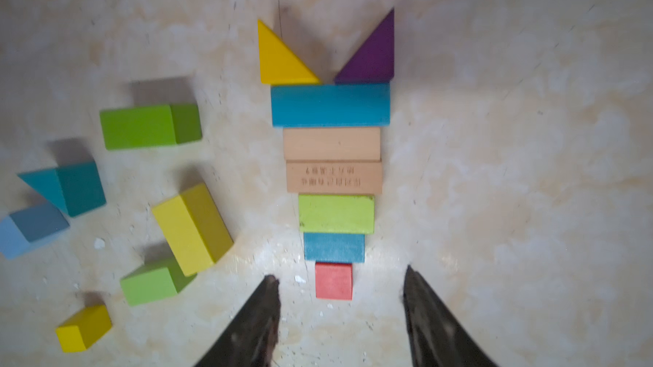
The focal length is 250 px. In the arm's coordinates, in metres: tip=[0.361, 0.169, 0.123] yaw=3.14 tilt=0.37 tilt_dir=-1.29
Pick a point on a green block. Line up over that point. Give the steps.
Green block: at (329, 214)
Going straight down, the gripper lands at: (356, 204)
Offset right in the image ≈ -0.021 m
Offset up in the image ≈ -0.008 m
Image right, in the arm's axes = (cos(yaw), sin(yaw)) = (cos(3.14), sin(3.14)) = (-1.000, 0.002)
Image up, in the arm's axes = (-sin(yaw), cos(yaw)) = (-0.002, -1.000)
Move = offset right × image right + offset up × image up = -0.021 × (-1.000, 0.002) + (-0.008) × (-0.002, -1.000) = (0.021, 0.008) m
Goal = tip + move = (0.361, 0.169) + (0.021, 0.008) = (0.382, 0.177) m
Length of the move = √(0.021² + 0.008²) = 0.022 m
Lined up before the move (within 0.02 m)? 0.022 ≥ 0.02, so no
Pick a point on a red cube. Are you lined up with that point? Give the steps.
Red cube: at (333, 275)
Going straight down, the gripper lands at: (356, 204)
Offset right in the image ≈ -0.018 m
Offset up in the image ≈ -0.056 m
Image right, in the arm's axes = (cos(yaw), sin(yaw)) = (cos(3.14), sin(3.14)) = (-1.000, 0.002)
Image up, in the arm's axes = (-sin(yaw), cos(yaw)) = (-0.002, -1.000)
Move = offset right × image right + offset up × image up = -0.018 × (-1.000, 0.002) + (-0.056) × (-0.002, -1.000) = (0.018, 0.056) m
Goal = tip + move = (0.361, 0.169) + (0.018, 0.056) = (0.379, 0.225) m
Length of the move = √(0.018² + 0.056²) = 0.059 m
Lined up (within 0.02 m)? 0.059 ≥ 0.02, so no
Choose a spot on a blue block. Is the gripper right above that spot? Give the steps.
Blue block: at (317, 105)
Going straight down, the gripper lands at: (356, 204)
Offset right in the image ≈ -0.029 m
Offset up in the image ≈ 0.071 m
Image right, in the arm's axes = (cos(yaw), sin(yaw)) = (cos(3.14), sin(3.14)) = (-1.000, 0.002)
Image up, in the arm's axes = (-sin(yaw), cos(yaw)) = (-0.002, -1.000)
Move = offset right × image right + offset up × image up = -0.029 × (-1.000, 0.002) + 0.071 × (-0.002, -1.000) = (0.029, -0.071) m
Goal = tip + move = (0.361, 0.169) + (0.029, -0.071) = (0.390, 0.098) m
Length of the move = √(0.029² + (-0.071)²) = 0.077 m
Lined up (within 0.02 m)? 0.077 ≥ 0.02, so no
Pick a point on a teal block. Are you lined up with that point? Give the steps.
Teal block: at (69, 185)
Going straight down, the gripper lands at: (356, 204)
Offset right in the image ≈ -0.241 m
Offset up in the image ≈ 0.009 m
Image right, in the arm's axes = (cos(yaw), sin(yaw)) = (cos(3.14), sin(3.14)) = (-1.000, 0.002)
Image up, in the arm's axes = (-sin(yaw), cos(yaw)) = (-0.002, -1.000)
Move = offset right × image right + offset up × image up = -0.241 × (-1.000, 0.002) + 0.009 × (-0.002, -1.000) = (0.241, -0.009) m
Goal = tip + move = (0.361, 0.169) + (0.241, -0.009) = (0.602, 0.160) m
Length of the move = √(0.241² + (-0.009)²) = 0.241 m
Lined up (within 0.02 m)? 0.241 ≥ 0.02, so no
